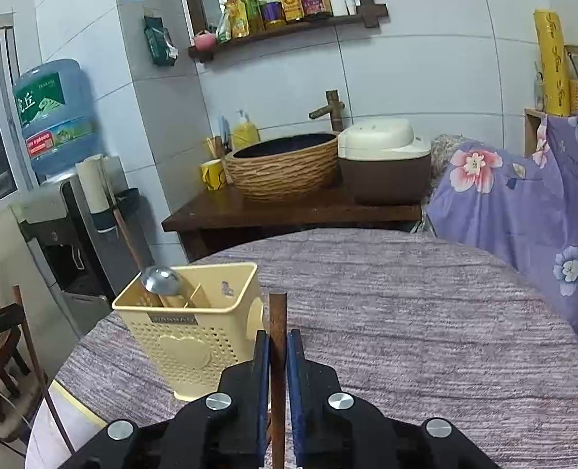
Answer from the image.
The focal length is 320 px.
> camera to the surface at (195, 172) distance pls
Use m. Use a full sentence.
The surface at (195, 172) sits 1.177 m from the camera.
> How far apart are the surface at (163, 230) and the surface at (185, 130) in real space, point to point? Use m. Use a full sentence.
The direct distance between the surface at (163, 230) and the surface at (185, 130) works out to 0.401 m.
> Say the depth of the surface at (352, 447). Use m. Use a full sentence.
In camera coordinates, the surface at (352, 447) has a depth of 0.060 m.
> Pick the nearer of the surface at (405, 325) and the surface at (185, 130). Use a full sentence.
Of the surface at (405, 325) and the surface at (185, 130), the camera is closer to the surface at (405, 325).
